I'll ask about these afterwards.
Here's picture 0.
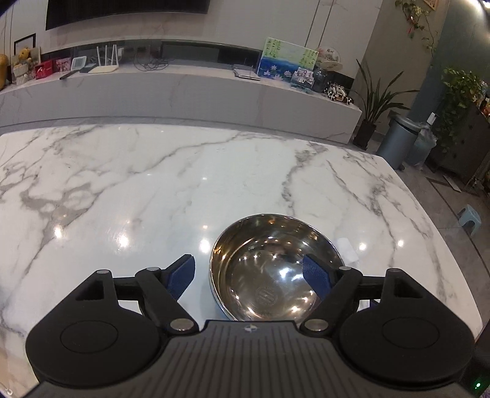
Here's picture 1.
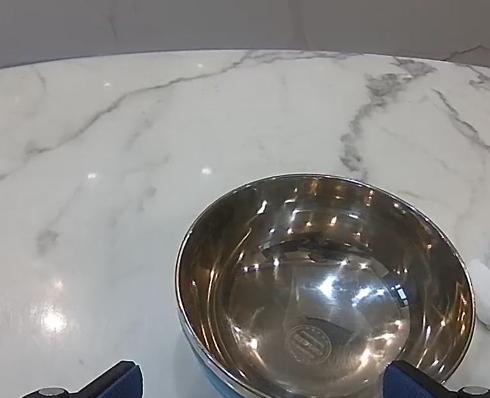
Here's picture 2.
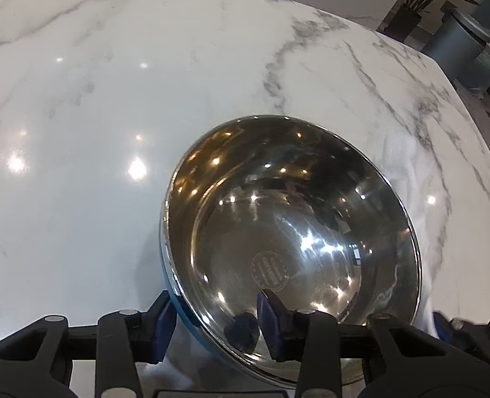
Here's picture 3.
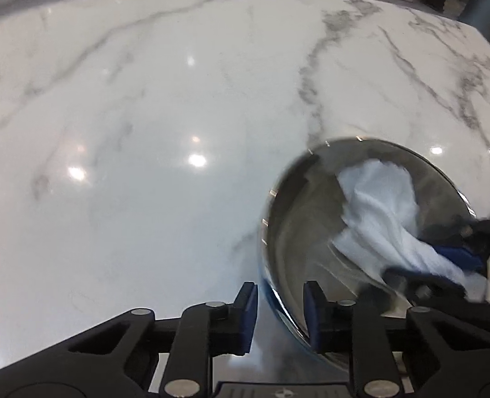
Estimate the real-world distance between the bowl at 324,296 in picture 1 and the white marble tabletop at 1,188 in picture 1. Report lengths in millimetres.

254 millimeters or so.

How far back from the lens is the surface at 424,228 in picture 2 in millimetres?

Roughly 281 millimeters from the viewpoint.

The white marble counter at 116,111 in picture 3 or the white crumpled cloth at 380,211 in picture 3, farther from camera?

That would be the white marble counter.

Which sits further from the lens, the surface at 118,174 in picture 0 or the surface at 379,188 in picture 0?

That's the surface at 379,188 in picture 0.

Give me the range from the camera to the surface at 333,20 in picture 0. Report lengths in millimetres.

I'd estimate 1139 millimeters.

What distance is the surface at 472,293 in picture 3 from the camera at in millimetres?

It's 138 millimeters away.

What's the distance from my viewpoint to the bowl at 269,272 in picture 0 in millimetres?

I'd estimate 211 millimeters.

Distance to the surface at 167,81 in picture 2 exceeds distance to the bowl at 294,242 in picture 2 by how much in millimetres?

It's 76 millimeters farther away.

